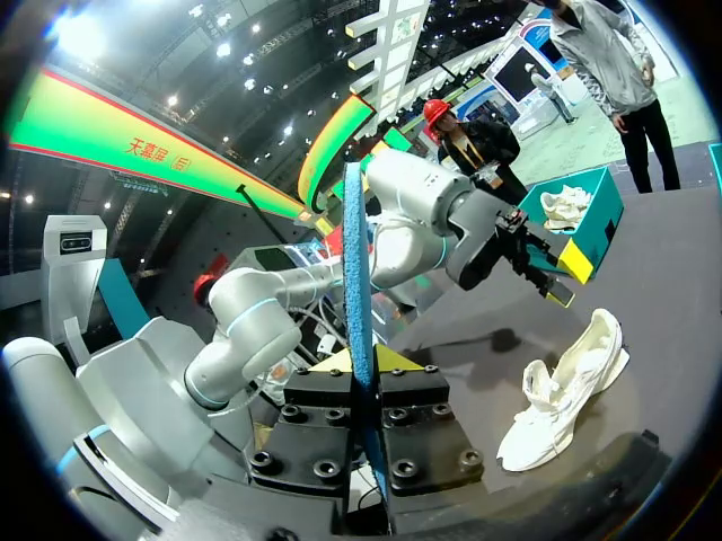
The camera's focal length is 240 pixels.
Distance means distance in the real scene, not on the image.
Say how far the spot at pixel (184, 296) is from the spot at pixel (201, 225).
229 centimetres
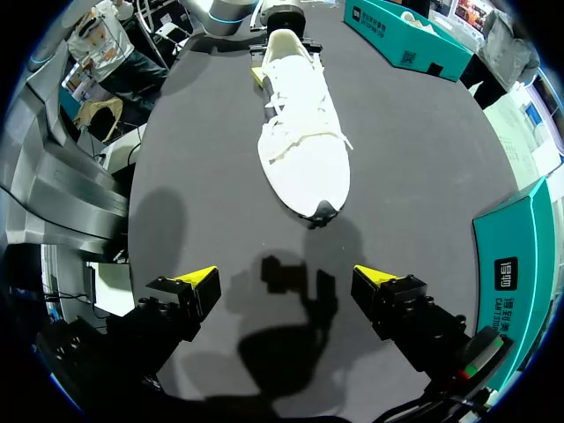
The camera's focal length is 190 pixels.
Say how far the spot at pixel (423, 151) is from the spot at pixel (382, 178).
11 centimetres
